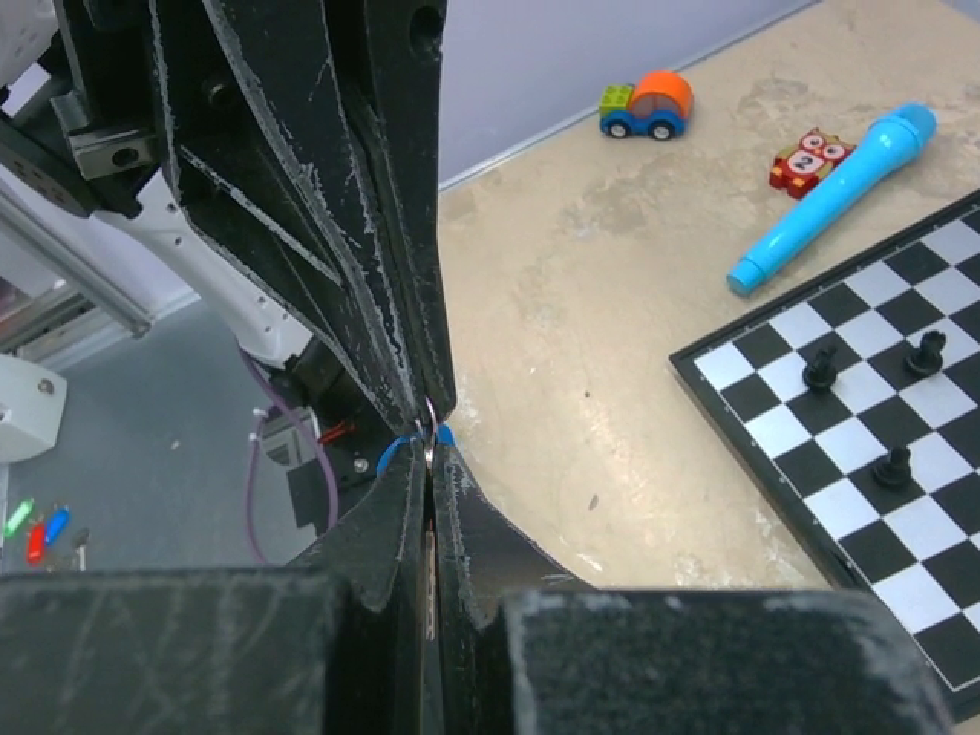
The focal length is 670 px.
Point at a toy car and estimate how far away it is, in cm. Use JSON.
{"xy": [646, 107], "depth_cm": 72.0}
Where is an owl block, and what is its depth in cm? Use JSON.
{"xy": [804, 161], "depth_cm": 63.7}
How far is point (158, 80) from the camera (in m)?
0.13
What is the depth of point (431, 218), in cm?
13.3
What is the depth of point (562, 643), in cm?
3.2
